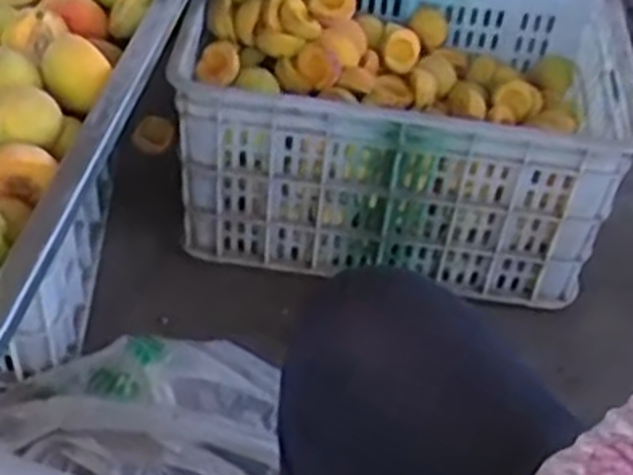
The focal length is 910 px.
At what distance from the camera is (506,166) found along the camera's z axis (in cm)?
103.0

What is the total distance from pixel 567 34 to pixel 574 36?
0.49 inches

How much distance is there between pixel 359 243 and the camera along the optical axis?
3.773 ft

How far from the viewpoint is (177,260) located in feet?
3.89

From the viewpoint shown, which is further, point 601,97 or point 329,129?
point 601,97

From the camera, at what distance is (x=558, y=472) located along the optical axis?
35.8 centimetres

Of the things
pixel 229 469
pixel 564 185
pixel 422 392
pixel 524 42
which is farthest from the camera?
pixel 524 42

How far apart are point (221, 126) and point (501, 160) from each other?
1.045ft

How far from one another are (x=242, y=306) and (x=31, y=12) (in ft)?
1.64

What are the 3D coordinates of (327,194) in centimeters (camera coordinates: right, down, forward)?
(1.4, -5.3, 109.5)

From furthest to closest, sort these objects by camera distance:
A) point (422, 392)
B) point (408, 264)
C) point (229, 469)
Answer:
1. point (408, 264)
2. point (229, 469)
3. point (422, 392)

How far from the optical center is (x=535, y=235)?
1104mm

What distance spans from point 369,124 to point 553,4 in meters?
0.35

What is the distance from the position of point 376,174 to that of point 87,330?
398mm

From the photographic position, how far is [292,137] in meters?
1.04

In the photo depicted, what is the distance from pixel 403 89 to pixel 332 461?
679 mm

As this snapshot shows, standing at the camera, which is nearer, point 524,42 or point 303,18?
point 303,18

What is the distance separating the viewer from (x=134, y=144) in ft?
4.09

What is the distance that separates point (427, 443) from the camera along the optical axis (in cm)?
53.6

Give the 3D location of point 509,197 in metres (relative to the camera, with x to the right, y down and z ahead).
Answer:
(0.227, -0.047, 1.064)

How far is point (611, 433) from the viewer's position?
0.37 meters

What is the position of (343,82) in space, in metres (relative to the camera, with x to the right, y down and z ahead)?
(0.034, -0.191, 1.115)

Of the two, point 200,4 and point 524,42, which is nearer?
point 200,4
